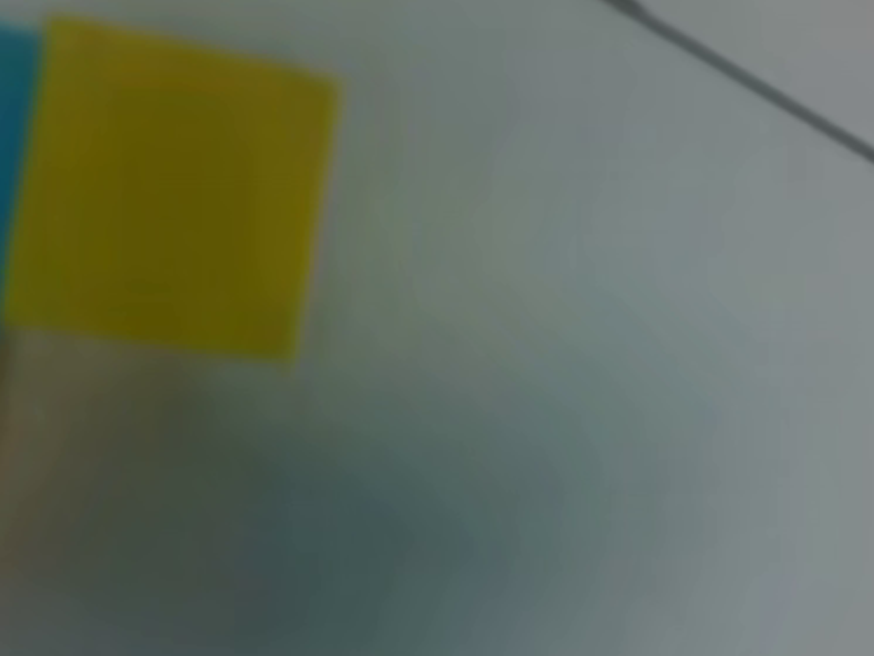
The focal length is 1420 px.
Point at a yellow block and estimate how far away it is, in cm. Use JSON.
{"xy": [139, 200], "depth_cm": 19.3}
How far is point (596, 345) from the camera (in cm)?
26.2
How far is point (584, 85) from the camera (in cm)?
25.8
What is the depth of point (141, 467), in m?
0.232
